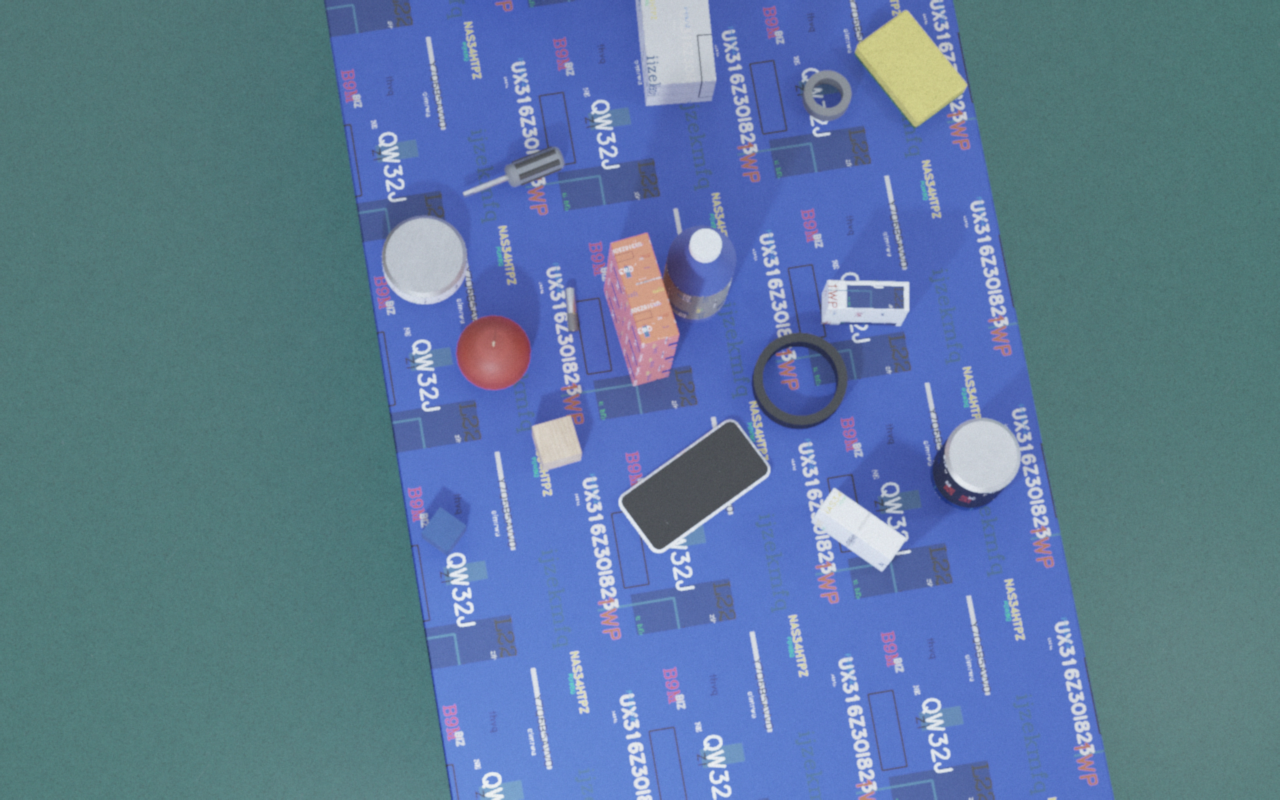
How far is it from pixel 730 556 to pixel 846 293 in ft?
0.937

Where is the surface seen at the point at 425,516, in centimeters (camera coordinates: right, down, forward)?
(-21.3, 11.6, 304.0)

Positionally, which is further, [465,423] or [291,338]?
[291,338]

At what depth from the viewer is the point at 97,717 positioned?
12.721 ft

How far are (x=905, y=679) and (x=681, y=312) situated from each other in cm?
42.7

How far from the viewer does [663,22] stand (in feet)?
10.117

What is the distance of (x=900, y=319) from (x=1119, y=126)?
1.132 m

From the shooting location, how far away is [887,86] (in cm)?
313.0

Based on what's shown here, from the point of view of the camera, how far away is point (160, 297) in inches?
157.21

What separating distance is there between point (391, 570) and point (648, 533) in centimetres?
95.7

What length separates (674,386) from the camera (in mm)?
3078

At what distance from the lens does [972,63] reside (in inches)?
161.81

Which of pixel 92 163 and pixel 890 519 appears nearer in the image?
pixel 890 519

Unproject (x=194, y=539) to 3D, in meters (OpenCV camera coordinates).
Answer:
(-0.572, 0.179, 3.930)

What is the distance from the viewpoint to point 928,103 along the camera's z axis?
3123 millimetres

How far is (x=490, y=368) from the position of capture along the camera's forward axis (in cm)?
301.0

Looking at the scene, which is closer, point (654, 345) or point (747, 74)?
point (654, 345)
